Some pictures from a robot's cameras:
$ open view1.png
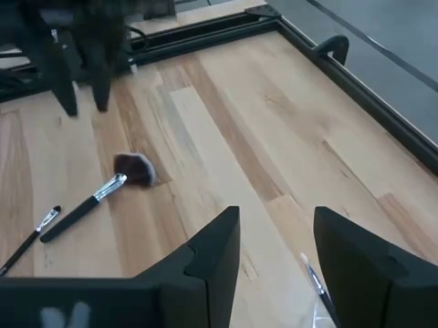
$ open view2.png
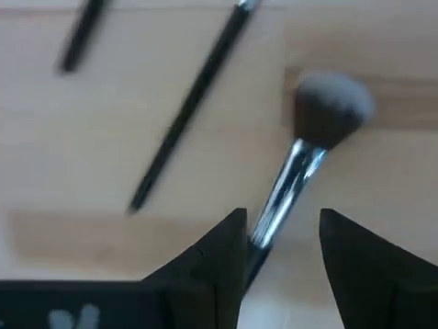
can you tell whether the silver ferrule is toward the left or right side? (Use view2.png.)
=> Right.
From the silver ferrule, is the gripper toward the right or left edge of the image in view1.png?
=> Right.
